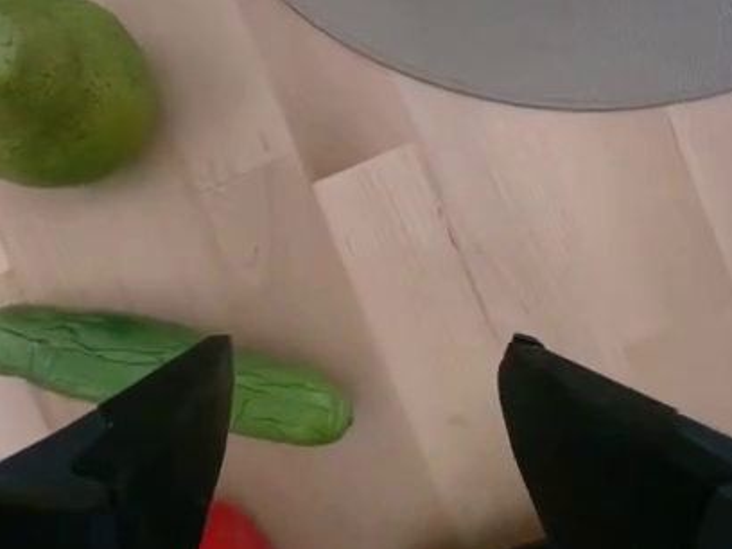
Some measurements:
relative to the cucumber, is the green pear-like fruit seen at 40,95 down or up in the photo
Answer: up
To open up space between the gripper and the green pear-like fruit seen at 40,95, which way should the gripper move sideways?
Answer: right
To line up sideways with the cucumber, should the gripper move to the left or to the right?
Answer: left
